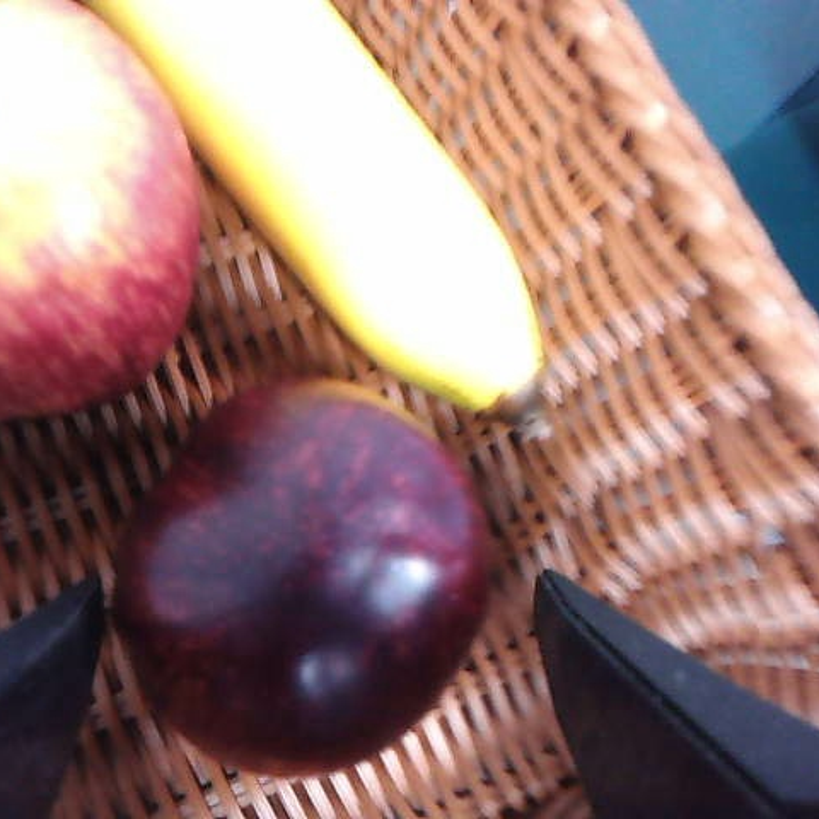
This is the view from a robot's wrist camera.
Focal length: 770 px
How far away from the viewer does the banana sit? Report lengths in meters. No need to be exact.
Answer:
0.14
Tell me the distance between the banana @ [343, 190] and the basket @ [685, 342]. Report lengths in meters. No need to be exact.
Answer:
0.07
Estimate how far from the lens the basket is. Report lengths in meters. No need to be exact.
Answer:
0.14
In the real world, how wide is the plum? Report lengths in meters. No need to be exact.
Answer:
0.05
